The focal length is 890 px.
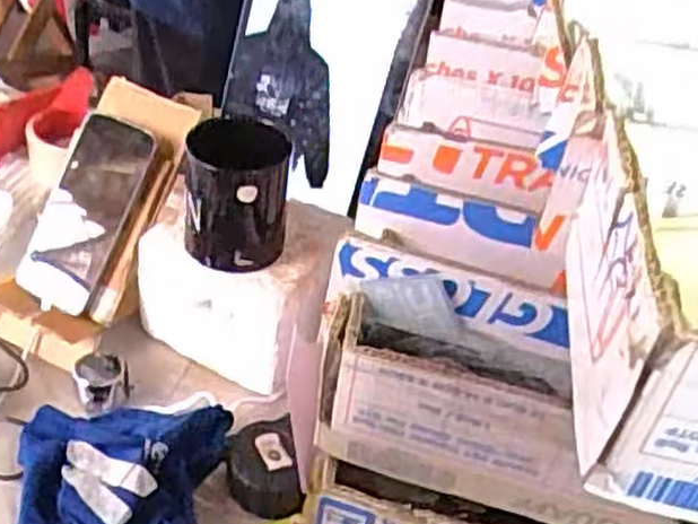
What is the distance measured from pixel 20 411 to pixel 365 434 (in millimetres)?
431

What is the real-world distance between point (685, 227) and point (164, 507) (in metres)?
0.392

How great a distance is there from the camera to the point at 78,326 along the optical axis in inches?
29.28

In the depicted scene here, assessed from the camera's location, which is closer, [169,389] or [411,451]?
[411,451]

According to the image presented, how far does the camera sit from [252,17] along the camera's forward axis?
89.8 cm

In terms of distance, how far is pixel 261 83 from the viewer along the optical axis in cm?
80.6

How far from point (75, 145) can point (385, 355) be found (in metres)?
0.545

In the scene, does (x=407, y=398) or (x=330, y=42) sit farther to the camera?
(x=330, y=42)

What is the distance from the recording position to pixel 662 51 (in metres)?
0.414

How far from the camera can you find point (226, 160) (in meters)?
0.662

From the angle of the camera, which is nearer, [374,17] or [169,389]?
[169,389]

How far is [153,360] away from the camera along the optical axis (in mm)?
789

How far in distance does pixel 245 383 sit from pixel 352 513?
0.380 m

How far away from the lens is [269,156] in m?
0.665

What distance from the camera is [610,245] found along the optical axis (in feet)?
1.076

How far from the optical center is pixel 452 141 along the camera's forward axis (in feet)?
1.627

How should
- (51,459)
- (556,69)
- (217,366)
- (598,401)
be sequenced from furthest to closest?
(217,366) → (51,459) → (556,69) → (598,401)

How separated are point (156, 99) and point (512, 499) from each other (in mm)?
501

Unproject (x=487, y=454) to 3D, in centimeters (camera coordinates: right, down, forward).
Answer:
(5.6, 8.0, 37.4)

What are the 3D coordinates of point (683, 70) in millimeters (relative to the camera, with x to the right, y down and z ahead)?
(141, -82, 410)

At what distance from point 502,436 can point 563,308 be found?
6.7cm

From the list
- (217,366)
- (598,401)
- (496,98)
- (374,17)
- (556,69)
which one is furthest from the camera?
(374,17)

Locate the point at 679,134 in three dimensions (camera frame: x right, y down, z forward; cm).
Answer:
(12.7, -4.9, 37.1)
